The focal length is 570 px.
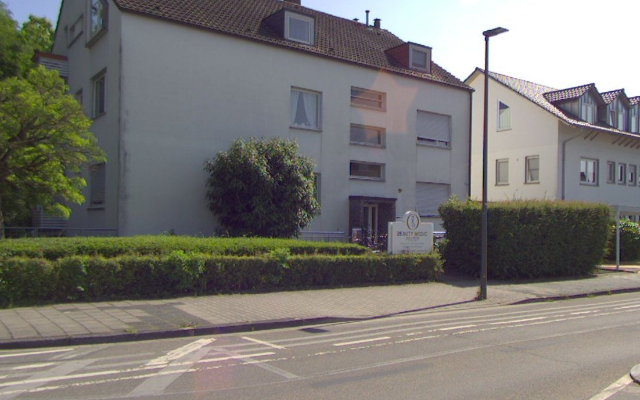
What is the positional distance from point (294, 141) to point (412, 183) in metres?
5.97

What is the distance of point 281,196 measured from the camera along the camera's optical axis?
1727 cm

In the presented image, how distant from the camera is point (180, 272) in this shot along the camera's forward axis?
1172 cm

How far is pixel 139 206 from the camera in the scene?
17281 mm

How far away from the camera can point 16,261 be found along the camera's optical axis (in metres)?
10.1

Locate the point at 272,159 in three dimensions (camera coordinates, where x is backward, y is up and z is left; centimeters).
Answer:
(-1800, 122, 150)

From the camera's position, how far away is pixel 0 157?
1204 centimetres

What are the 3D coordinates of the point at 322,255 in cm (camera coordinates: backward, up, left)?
(-1391, -130, -5)

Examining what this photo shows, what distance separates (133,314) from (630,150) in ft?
111

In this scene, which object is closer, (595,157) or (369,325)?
(369,325)

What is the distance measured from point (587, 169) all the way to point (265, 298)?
26177mm

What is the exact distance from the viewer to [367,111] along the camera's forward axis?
22.6 m

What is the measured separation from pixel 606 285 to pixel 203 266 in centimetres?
1142

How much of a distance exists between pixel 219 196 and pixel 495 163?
2040cm

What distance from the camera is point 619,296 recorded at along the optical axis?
14.6 meters

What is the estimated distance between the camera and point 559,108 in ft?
104

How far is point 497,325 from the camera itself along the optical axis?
31.4ft

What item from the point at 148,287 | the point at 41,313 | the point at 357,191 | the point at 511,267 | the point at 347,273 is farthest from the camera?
the point at 357,191

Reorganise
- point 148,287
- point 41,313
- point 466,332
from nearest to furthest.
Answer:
point 466,332 < point 41,313 < point 148,287

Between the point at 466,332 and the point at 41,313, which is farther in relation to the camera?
the point at 41,313

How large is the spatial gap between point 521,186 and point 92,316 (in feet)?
88.1

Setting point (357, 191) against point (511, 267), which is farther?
point (357, 191)

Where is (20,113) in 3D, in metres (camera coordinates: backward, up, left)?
(-12.39, 1.78, 6.42)
